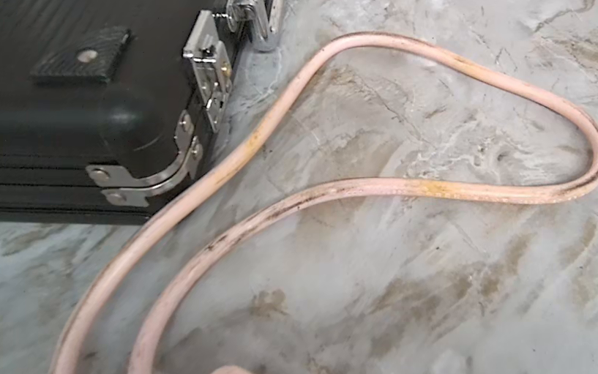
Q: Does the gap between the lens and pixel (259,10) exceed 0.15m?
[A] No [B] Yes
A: [B] Yes
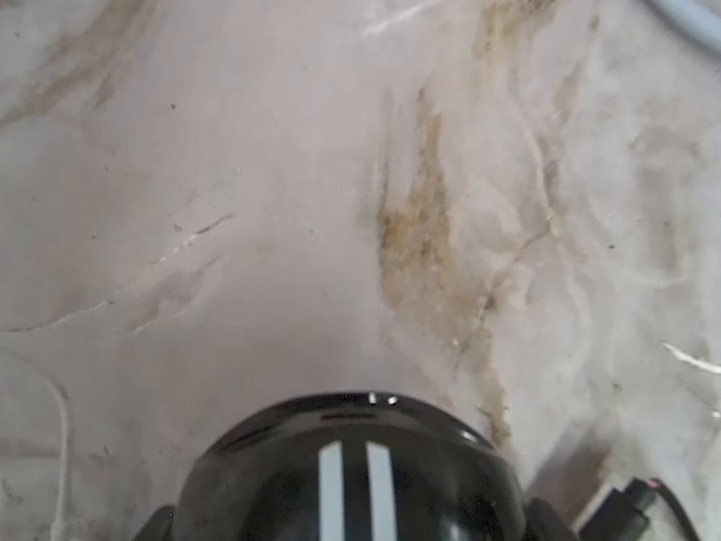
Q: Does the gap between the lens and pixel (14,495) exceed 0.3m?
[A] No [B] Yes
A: [A] No
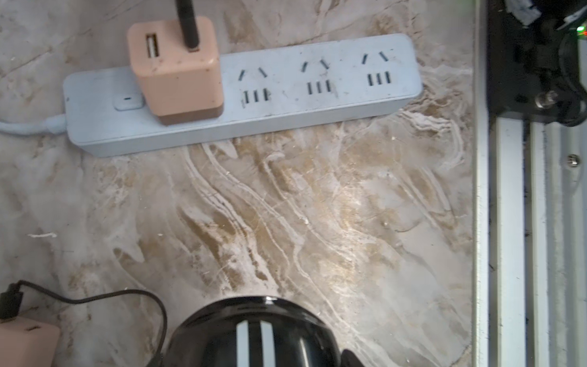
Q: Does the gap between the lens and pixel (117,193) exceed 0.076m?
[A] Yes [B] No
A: [A] Yes
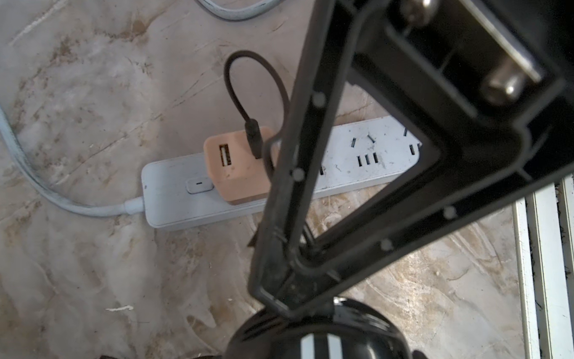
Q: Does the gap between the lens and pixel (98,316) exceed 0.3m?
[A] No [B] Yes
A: [A] No
